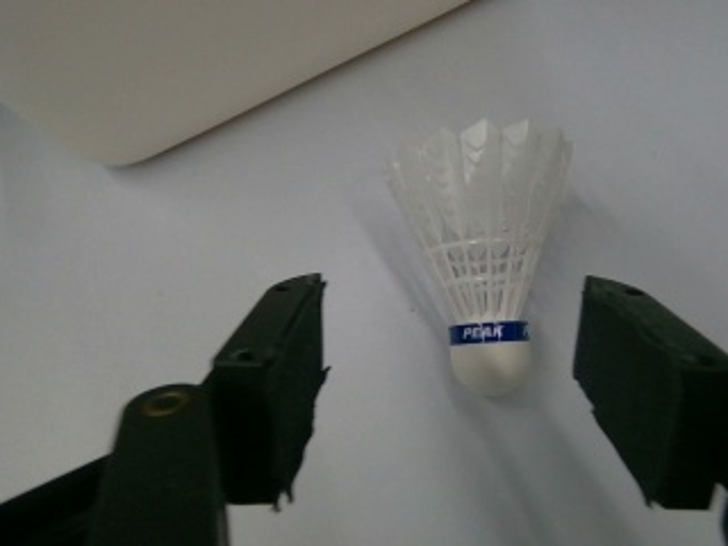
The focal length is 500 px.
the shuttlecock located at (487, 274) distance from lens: 14.7 centimeters.
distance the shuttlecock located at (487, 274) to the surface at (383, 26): 13.7 centimeters.
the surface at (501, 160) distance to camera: 14.1 centimeters.
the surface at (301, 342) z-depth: 8.7 centimeters.
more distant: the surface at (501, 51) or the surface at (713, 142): The surface at (501, 51).
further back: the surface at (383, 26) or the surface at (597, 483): The surface at (383, 26).
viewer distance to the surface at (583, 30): 22.2 centimeters.
